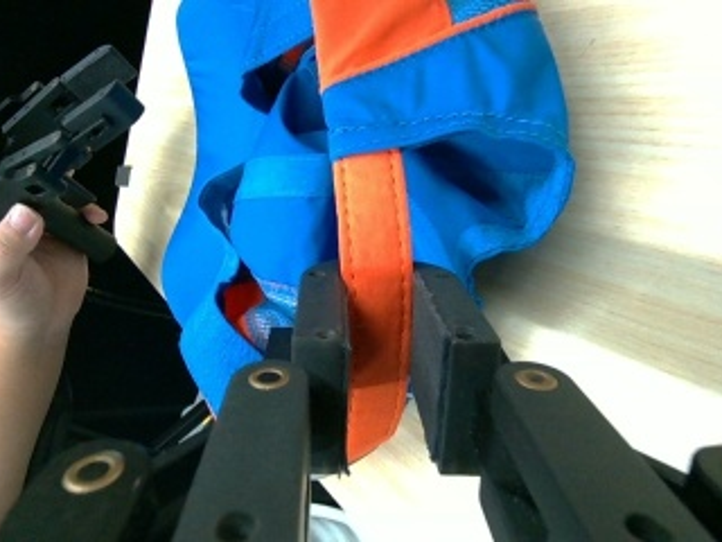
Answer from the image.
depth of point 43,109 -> ~295 mm
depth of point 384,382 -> ~100 mm
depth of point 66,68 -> ~920 mm
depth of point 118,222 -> ~471 mm
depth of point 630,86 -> ~115 mm
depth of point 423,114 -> ~96 mm
